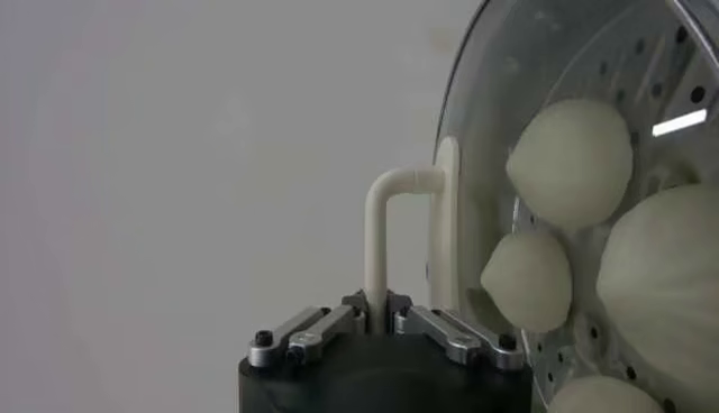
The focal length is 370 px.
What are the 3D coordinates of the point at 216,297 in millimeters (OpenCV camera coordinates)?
(-208, 129, 528)

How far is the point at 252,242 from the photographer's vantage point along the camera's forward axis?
543mm

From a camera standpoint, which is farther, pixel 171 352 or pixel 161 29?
pixel 161 29

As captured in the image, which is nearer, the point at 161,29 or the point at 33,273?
the point at 33,273

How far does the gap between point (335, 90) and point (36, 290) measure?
518mm

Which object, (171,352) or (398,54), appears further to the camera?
(398,54)

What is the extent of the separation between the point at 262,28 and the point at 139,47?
0.630 ft

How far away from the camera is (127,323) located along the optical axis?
515mm

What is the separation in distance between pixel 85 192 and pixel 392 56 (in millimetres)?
508

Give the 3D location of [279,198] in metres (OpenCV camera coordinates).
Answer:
(-0.123, -0.015, 0.555)

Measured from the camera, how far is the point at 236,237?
543 mm

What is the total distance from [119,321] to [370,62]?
53.3 cm

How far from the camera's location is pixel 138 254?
0.530m

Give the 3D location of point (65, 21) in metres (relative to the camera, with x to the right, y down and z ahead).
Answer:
(-0.460, -0.289, 0.569)

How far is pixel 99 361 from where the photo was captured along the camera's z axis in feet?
1.657

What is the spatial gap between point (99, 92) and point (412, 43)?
1.617 feet

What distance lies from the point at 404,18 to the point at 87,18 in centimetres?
50.1

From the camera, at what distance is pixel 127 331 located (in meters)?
0.514

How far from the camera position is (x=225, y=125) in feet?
1.852

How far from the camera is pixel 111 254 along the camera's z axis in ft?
1.731

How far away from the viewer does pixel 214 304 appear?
527mm
